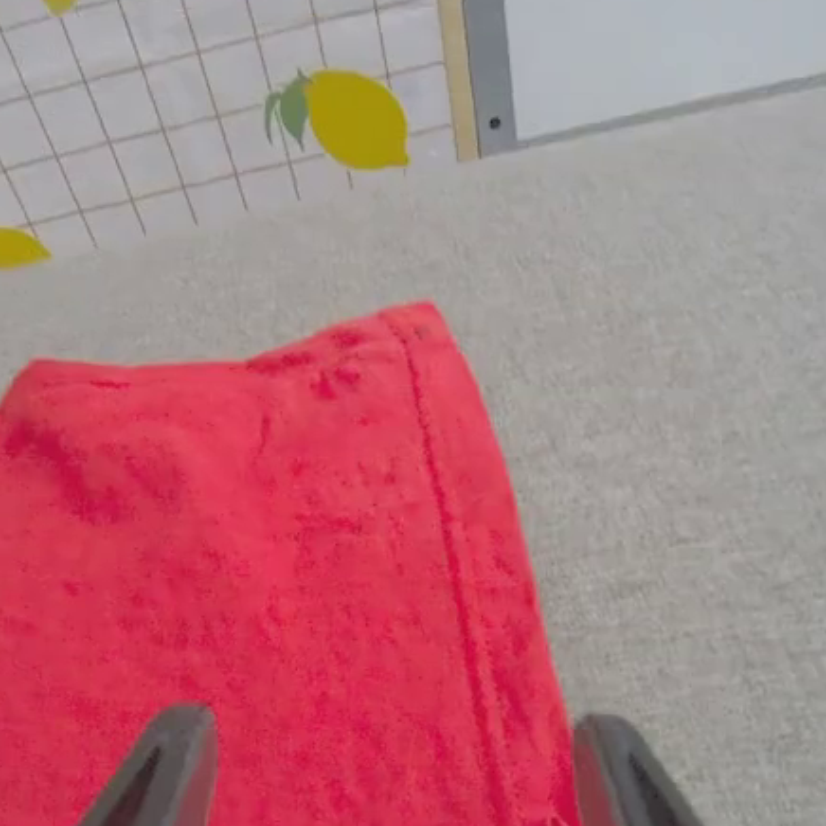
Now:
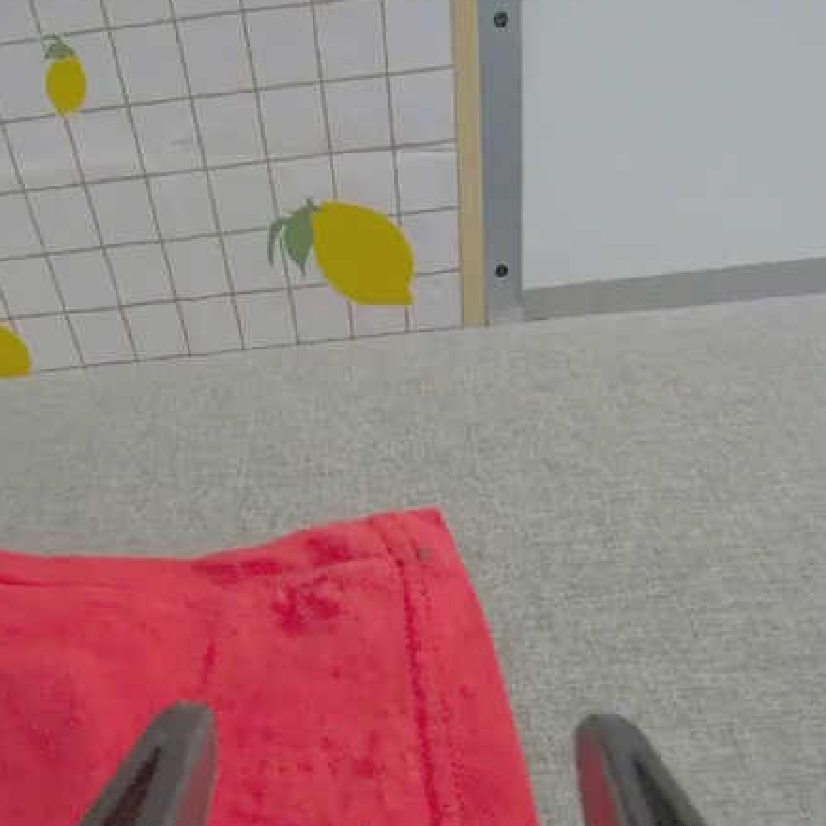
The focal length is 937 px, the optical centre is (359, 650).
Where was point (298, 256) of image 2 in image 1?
[295, 129]
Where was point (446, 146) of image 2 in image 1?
[426, 1]
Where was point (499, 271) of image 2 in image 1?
[492, 124]
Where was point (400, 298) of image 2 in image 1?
[397, 160]
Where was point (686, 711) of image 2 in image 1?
[623, 414]
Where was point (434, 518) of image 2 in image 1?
[428, 307]
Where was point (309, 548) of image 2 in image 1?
[333, 341]
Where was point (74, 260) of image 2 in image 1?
[84, 159]
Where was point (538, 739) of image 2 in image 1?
[514, 445]
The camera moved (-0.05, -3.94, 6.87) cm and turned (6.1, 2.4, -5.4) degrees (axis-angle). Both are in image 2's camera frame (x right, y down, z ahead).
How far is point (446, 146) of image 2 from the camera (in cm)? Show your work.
In image 1: (426, 1)
Lens distortion: too large to triangulate
Depth ≈ 71.5 cm
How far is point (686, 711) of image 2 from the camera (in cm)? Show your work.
In image 1: (623, 414)
Lens distortion: small
Without the rotation = (623, 414) rotated by (-6.1, -2.4, 5.4) degrees = (592, 543)
Disparity in y = 543 − 711 = -168 px
Pixels from centre = 543 − 650 = -107 px
Depth = (focal length × move down − pixels from centre × move ahead) / disparity = (937 × (-3.94) − (-107) × 6.87) / (-168) = (-3691.78 − (-735.09)) / (-168) = -2956.69 / (-168) = 17.6 cm
